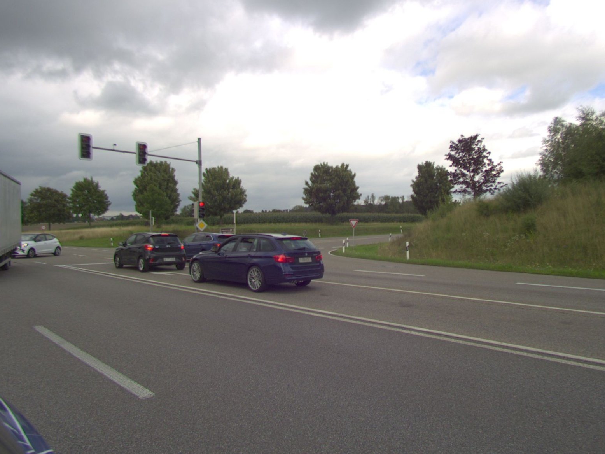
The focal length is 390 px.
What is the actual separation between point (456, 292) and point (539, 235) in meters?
12.4

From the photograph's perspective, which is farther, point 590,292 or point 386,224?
point 386,224

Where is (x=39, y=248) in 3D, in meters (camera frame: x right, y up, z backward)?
(-16.34, -1.28, -24.97)

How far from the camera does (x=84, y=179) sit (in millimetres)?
70349

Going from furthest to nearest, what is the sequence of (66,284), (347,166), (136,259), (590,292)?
(347,166)
(136,259)
(66,284)
(590,292)

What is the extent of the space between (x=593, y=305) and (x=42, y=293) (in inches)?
493

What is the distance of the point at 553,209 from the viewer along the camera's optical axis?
21.0 m

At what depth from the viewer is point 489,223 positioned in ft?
74.9

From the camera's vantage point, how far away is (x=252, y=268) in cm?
963

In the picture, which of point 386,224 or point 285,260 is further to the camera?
point 386,224

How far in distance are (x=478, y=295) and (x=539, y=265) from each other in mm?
10596

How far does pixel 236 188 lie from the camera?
61251 mm

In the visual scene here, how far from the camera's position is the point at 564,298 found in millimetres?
8343

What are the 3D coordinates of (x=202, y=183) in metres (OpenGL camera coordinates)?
(-15.58, 6.55, -61.44)

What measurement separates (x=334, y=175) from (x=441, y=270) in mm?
48367

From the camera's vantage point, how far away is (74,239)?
56552 millimetres

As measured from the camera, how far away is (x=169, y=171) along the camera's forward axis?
77167mm

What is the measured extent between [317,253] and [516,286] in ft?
18.2

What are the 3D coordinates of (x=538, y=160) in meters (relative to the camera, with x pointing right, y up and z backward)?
(25.79, 7.07, -41.15)

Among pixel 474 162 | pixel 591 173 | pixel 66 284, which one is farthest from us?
pixel 474 162

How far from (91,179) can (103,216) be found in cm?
675

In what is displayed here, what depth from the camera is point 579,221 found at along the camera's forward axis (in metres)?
18.4
